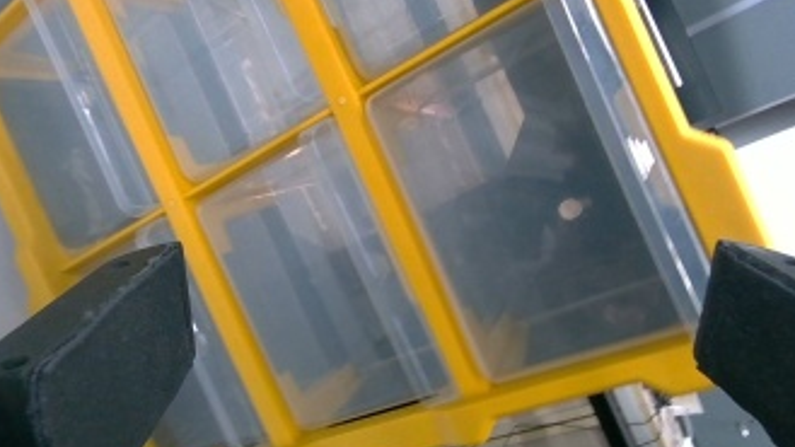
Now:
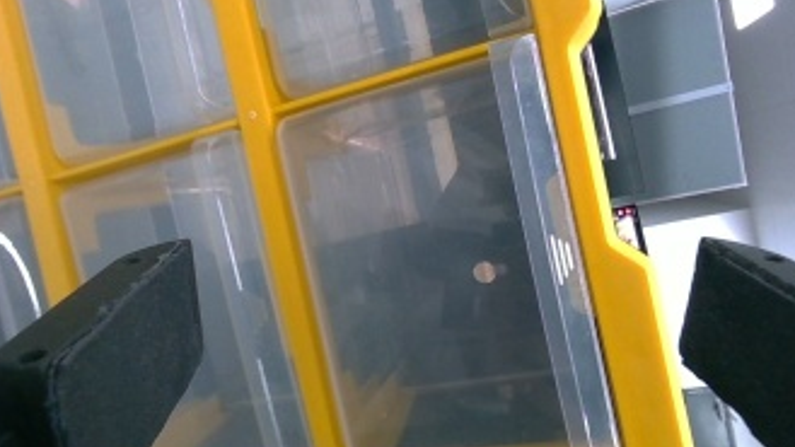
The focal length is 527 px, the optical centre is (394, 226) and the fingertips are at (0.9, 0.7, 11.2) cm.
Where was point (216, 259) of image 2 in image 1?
[343, 239]
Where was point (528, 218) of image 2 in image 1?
[603, 128]
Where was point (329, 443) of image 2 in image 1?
[465, 370]
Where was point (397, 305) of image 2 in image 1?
[499, 250]
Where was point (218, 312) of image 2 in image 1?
[350, 286]
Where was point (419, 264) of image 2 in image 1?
[511, 211]
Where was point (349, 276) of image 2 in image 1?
[456, 232]
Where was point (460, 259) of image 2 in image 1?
[546, 201]
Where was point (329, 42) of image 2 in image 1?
[382, 28]
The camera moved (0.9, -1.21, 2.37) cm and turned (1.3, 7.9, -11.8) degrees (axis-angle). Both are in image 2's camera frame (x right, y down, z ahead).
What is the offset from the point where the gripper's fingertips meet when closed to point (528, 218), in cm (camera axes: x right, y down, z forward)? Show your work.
Match in image 1: (603, 128)
Lens distortion: small
With the camera's turn undone = (603, 128) rotated by (-1.3, -7.9, 11.8) degrees = (536, 180)
Disparity in y = 180 - 218 = -38 px
Pixels from centre = 180 - 226 = -46 px
Depth = (focal length * move down - pixels from centre * move ahead) / disparity = (527 * (-1.21) - (-46) * 2.37) / (-38) = (-637.67 - (-109.02)) / (-38) = -528.65 / (-38) = 13.9 cm
Right of the camera = (x - centre x) * depth / focal length = (528 - 394) * 13.9 / 527 = 3.5 cm
Down from the camera = (y - centre y) * depth / focal length = (218 - 226) * 13.9 / 527 = -0.2 cm
Offset = (right, down, depth) - fingertips = (3.5, -0.2, 13.9) - (0.9, 0.7, 11.2) = (2.6, -0.9, 2.7) cm
Between the fingers? no
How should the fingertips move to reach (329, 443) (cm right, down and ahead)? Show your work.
Match in image 1: (465, 370)
Lens distortion: small
With the camera's turn undone = (465, 370) rotated by (-1.3, -7.9, 11.8) degrees = (361, 386)
Disparity in y = 386 - 443 = -57 px
Pixels from centre = 386 - 226 = 160 px
Depth = (focal length * move down - pixels from centre * move ahead) / disparity = (527 * (-1.21) - 160 * 2.37) / (-57) = (-637.67 - 379.2) / (-57) = -1016.87 / (-57) = 17.8 cm
Right of the camera = (x - centre x) * depth / focal length = (329 - 394) * 17.8 / 527 = -2.2 cm
Down from the camera = (y - centre y) * depth / focal length = (443 - 226) * 17.8 / 527 = 7.3 cm
Offset = (right, down, depth) - fingertips = (-2.2, 7.3, 17.8) - (0.9, 0.7, 11.2) = (-3.1, 6.6, 6.6) cm
Between the fingers? no
